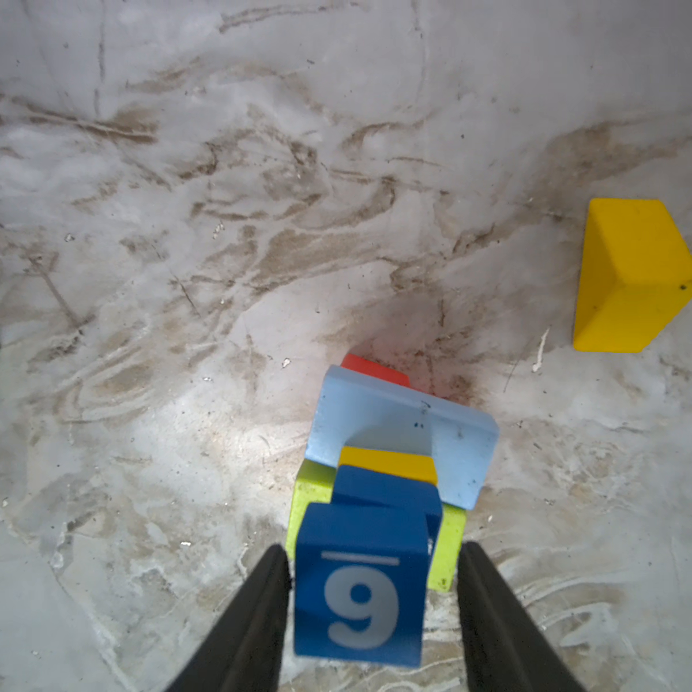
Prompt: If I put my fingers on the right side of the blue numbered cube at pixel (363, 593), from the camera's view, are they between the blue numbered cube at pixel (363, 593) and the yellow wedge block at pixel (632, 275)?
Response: yes

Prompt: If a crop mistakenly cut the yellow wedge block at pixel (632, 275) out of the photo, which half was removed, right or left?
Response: right

